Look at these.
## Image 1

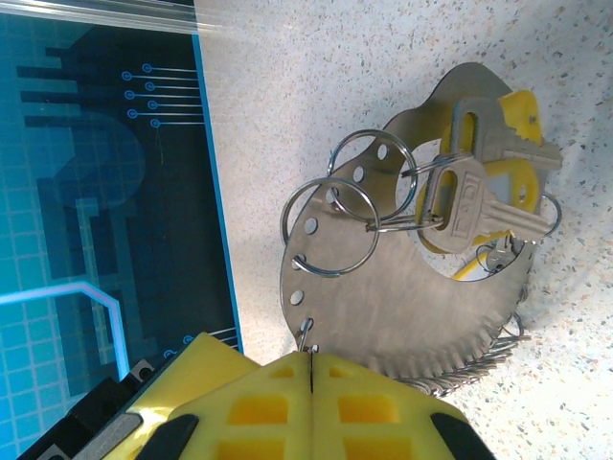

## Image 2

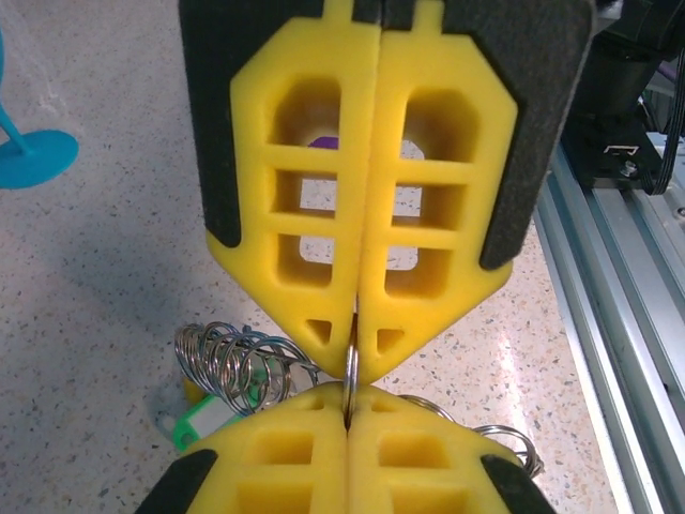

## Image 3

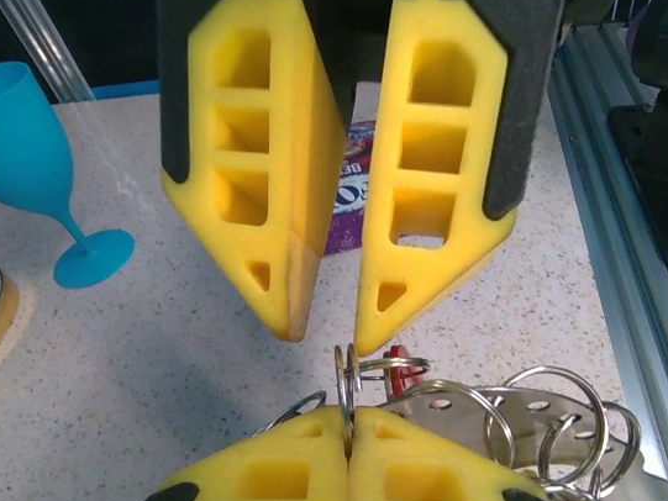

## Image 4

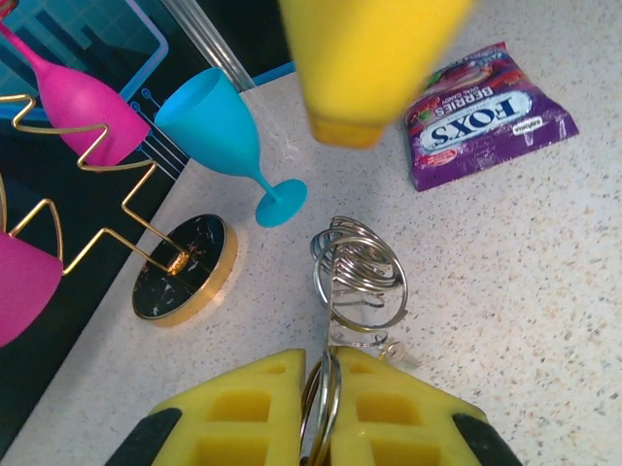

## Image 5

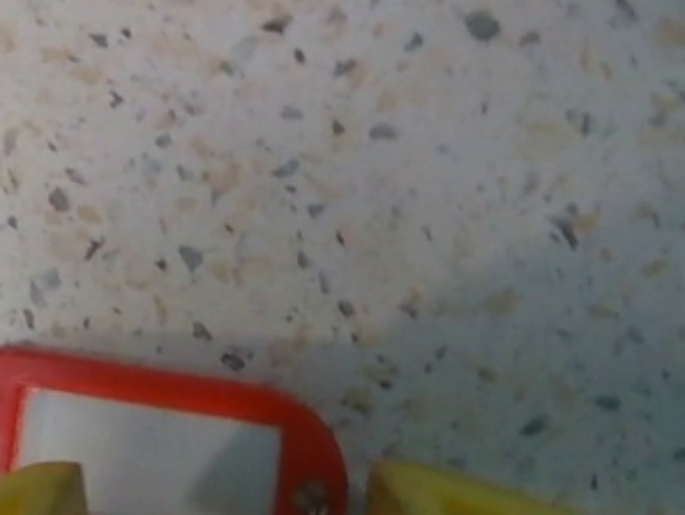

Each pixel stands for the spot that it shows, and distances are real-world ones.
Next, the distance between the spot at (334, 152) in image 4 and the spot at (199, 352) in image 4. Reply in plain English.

Around 27.9 centimeters.

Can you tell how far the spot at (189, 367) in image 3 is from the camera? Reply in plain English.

It's 33.4 centimeters away.

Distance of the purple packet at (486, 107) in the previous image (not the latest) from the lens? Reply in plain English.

I'd say 34.5 centimeters.

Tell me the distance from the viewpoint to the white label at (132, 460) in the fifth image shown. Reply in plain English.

Close to 10.3 centimeters.

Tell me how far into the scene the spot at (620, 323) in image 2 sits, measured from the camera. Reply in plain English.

26.1 centimeters from the camera.

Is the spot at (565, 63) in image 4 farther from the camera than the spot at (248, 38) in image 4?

Nope.

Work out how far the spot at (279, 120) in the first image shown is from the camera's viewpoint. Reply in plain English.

44.7 centimeters.

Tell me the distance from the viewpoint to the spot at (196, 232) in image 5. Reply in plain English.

About 10.2 centimeters from the camera.

